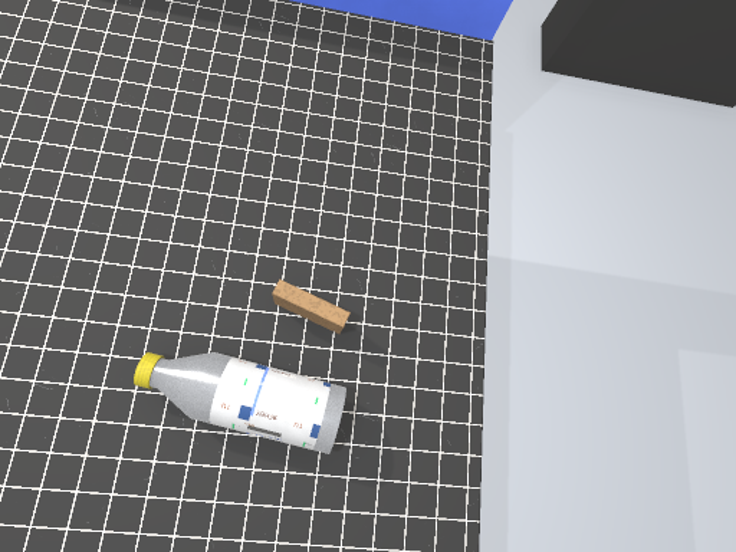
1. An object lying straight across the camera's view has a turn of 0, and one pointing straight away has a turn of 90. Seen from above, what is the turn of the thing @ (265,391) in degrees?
14 deg
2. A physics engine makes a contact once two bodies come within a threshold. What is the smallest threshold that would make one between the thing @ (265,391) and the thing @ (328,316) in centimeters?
5.1 cm
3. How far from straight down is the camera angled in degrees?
17 deg
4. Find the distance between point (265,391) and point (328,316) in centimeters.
8.7 cm
